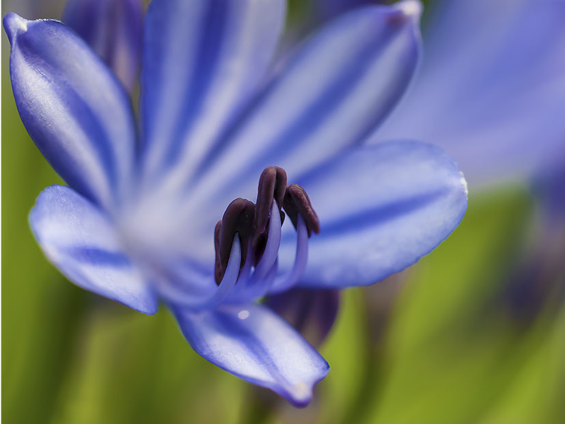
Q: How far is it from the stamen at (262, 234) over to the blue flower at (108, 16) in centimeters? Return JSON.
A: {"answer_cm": 2.4}
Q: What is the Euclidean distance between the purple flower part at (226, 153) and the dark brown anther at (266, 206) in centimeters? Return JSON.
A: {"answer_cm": 1.4}
